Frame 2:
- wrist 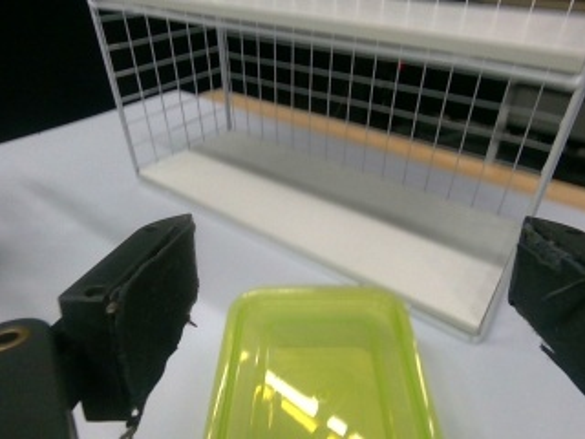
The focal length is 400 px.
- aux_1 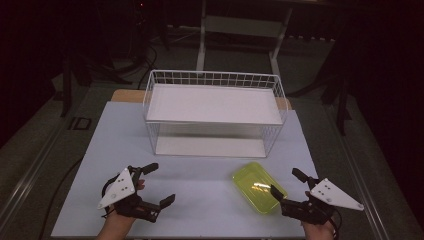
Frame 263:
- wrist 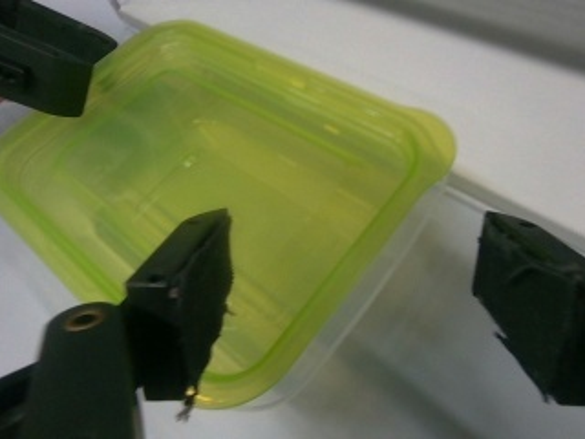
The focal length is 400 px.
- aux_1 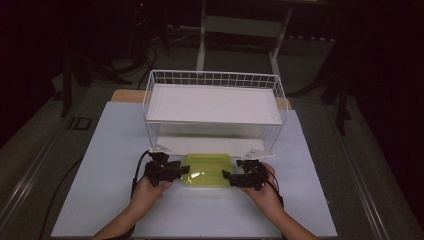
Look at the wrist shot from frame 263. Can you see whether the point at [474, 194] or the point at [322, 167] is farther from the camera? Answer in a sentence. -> Of the point at [474, 194] and the point at [322, 167], the one sitting further away is the point at [322, 167].
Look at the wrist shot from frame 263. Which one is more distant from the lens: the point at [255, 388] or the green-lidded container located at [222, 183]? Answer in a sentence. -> Between the point at [255, 388] and the green-lidded container located at [222, 183], the more distant from the lens is the green-lidded container located at [222, 183].
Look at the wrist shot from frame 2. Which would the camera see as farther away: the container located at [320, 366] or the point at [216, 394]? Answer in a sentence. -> Of the container located at [320, 366] and the point at [216, 394], the one with the larger depth is the container located at [320, 366].
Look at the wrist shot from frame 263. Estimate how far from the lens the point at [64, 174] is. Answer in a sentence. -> The distance between the lens and the point at [64, 174] is 208 mm.
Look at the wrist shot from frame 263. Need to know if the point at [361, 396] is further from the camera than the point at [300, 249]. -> no
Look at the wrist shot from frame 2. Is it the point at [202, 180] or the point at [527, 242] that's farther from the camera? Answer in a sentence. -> Of the point at [202, 180] and the point at [527, 242], the more remote from the camera is the point at [202, 180].
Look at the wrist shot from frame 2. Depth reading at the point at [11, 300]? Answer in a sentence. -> Looking through the camera, the point at [11, 300] is about 327 mm away.
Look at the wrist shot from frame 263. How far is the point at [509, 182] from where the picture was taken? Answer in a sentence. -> The distance between the camera and the point at [509, 182] comes out to 152 mm.
